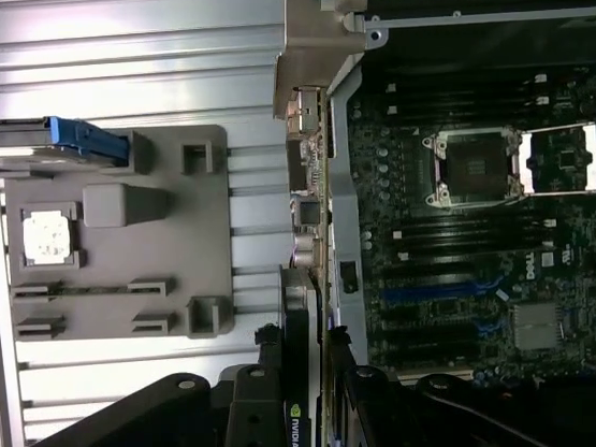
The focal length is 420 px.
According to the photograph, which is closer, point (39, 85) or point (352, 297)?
point (352, 297)

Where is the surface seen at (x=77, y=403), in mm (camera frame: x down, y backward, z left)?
(185, -424, 226)

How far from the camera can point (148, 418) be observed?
3.36 inches

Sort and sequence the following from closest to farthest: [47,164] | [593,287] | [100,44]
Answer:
[47,164] → [100,44] → [593,287]

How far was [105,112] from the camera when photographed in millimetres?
407

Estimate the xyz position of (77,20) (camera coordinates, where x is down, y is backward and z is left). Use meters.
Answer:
(-0.200, -0.400, 0.217)

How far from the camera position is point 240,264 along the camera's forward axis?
1.388ft

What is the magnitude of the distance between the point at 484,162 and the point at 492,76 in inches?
3.24

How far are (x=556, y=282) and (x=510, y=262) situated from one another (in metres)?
0.051

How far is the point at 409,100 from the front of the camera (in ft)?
1.321

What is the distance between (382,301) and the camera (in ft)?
1.365

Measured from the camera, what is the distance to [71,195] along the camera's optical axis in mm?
402

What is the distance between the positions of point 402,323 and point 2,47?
0.480m

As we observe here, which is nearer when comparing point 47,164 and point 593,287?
point 47,164

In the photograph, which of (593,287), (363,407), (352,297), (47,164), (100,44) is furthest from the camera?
(593,287)

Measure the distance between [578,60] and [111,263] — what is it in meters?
0.485

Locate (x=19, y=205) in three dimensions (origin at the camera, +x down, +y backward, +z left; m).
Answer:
(-0.017, -0.391, 0.267)

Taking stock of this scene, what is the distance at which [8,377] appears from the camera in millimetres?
418

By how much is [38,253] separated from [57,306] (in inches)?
2.29

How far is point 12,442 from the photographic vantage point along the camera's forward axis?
0.425 m

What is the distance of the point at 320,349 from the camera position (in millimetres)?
143

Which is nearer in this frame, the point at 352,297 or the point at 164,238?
the point at 352,297

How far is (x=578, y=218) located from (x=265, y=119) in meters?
0.323
